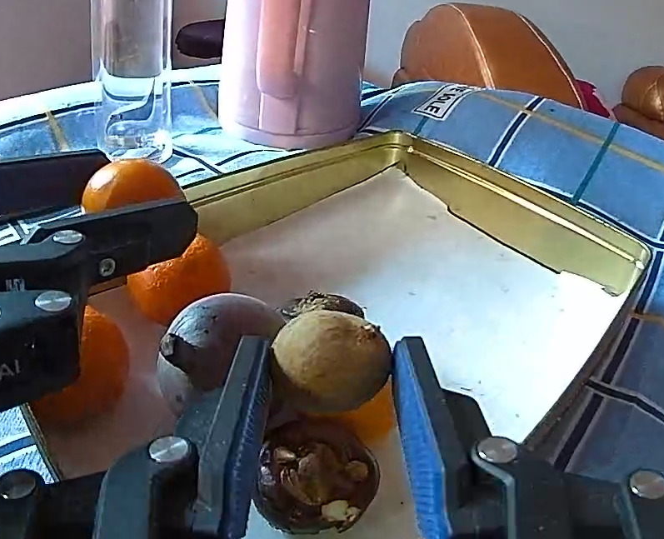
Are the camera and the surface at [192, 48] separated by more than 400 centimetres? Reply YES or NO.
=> NO
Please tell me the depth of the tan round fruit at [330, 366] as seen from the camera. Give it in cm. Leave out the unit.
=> 11.4
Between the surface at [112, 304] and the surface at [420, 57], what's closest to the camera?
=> surface at [112, 304]
